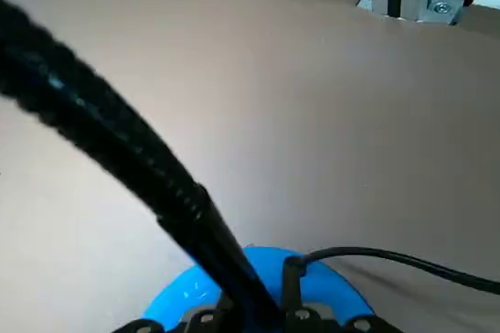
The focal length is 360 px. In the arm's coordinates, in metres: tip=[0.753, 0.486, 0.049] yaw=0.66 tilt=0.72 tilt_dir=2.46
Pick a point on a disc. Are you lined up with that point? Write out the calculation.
Disc: at (334, 291)
Where the gripper would land if it went straight down: (267, 284)
Offset right in the image ≈ 0.028 m
Offset up in the image ≈ 0.001 m
Image right, in the arm's axes = (cos(yaw), sin(yaw)) = (cos(0.66), sin(0.66)) = (0.790, 0.613)
Image up, in the arm's axes = (-sin(yaw), cos(yaw)) = (-0.613, 0.790)
Move = offset right · image right + offset up · image up = 0.028 · (0.790, 0.613) + 0.001 · (-0.613, 0.790) = (0.022, 0.018) m
Goal = tip + move = (0.753, 0.486) + (0.022, 0.018) = (0.775, 0.504) m
Length of the move = √(0.022² + 0.018²) = 0.028 m
Lined up (within 0.02 m)? 0.028 ≥ 0.02, so no
